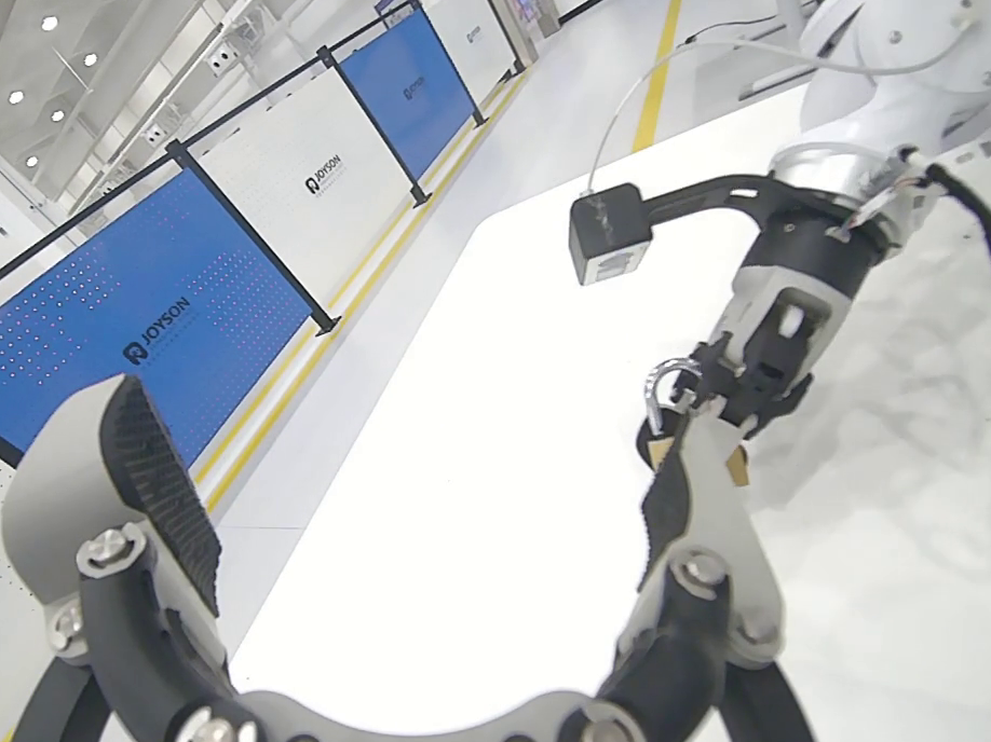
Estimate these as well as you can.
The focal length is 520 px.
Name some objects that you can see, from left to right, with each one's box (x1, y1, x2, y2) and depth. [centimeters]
- white barrier panel: [201, 70, 410, 302], 301.5 cm
- blue barrier panel: [341, 11, 473, 179], 376.4 cm

